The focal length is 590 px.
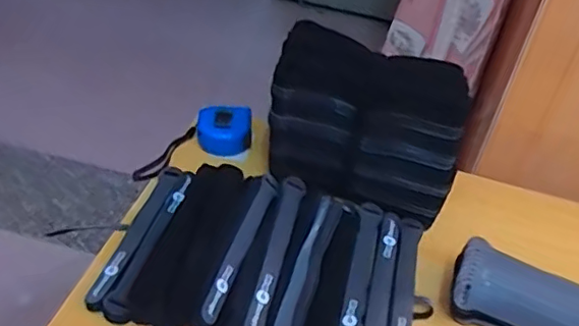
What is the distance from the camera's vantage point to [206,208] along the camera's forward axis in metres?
0.596

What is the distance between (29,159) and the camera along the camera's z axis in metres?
1.365

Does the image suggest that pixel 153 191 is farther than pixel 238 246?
Yes

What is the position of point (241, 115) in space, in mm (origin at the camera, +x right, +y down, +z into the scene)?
(-61, -61, 750)

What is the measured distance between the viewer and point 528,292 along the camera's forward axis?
1.842 feet

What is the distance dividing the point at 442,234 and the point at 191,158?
31.8cm

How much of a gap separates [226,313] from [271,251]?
0.081 meters

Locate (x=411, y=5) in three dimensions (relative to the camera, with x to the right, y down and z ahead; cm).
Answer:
(19.9, -25.6, 95.0)

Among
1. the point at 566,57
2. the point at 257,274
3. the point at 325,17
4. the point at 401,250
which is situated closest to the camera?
the point at 257,274

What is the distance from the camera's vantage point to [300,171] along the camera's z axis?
26.52 inches

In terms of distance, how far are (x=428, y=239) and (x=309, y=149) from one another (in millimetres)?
168

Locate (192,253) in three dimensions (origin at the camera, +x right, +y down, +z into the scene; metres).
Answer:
(-0.093, 0.087, 0.566)

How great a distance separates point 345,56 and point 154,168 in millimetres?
264

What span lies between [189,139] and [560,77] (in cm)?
46.7

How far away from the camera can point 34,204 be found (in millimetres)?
1307

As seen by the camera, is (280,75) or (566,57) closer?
(280,75)

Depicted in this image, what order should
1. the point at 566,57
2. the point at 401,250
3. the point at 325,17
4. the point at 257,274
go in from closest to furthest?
the point at 257,274
the point at 401,250
the point at 566,57
the point at 325,17

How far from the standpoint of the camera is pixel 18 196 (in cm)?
132.2

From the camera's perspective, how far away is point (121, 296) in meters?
0.557

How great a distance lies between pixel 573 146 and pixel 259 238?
457 millimetres

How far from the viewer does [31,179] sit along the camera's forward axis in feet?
4.396

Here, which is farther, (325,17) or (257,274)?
(325,17)

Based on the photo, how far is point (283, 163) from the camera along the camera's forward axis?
677 millimetres
